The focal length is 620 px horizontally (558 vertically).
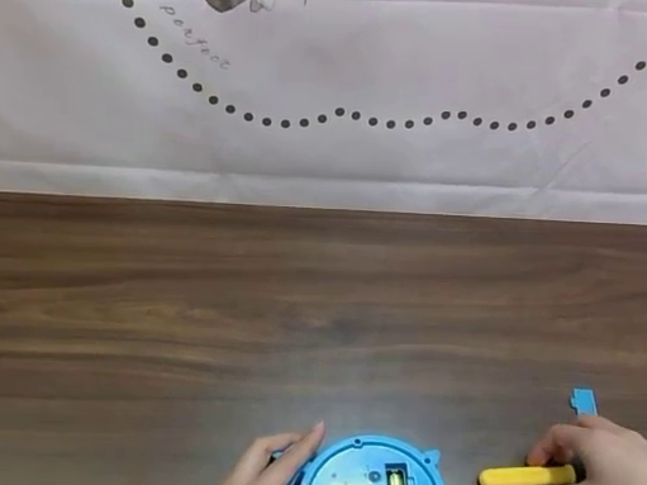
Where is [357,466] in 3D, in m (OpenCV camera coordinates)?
(0.024, 0.179, 0.434)

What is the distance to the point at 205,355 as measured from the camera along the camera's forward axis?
0.54 metres

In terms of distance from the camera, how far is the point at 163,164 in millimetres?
640

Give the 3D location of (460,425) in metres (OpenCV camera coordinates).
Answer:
(0.112, 0.166, 0.492)

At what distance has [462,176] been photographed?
0.64m

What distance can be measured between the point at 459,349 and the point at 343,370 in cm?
10.8

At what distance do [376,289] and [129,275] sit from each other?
0.24 meters

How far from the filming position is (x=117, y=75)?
1.835 ft

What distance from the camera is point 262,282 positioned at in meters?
0.60

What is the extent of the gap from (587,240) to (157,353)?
18.31 inches

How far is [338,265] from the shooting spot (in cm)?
62.1

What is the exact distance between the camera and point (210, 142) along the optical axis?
0.61 metres

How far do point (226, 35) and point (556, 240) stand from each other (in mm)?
409

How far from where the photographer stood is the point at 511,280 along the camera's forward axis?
0.61 m

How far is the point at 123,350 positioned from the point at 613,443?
394 millimetres

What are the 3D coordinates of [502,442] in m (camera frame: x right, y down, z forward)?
(0.144, 0.179, 0.482)

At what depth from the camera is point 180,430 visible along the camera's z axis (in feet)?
1.59
